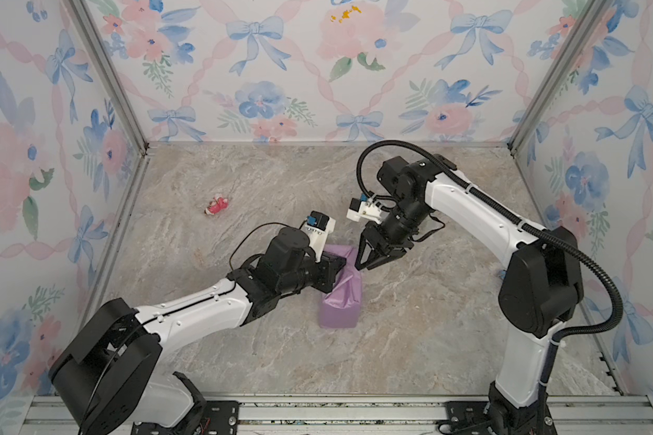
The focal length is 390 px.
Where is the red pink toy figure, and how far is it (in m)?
(217, 203), 1.062 m
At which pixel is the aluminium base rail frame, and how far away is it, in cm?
(623, 424), 77.4 cm
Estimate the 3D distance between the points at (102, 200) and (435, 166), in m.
0.884
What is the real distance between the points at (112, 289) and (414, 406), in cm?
72.6
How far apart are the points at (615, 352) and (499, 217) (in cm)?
62.4
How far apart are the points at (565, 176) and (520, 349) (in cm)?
66.4
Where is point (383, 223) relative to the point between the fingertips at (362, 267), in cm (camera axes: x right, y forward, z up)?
3.4, -4.3, 9.6
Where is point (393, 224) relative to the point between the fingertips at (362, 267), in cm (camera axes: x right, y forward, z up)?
4.9, -7.1, 9.8
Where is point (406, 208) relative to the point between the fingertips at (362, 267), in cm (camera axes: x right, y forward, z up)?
6.9, -8.4, 12.9
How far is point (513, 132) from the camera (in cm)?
126.1
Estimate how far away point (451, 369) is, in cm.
82.5
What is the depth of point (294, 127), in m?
1.246
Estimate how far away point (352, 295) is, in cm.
77.8
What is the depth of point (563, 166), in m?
1.068
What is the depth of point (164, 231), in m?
1.041
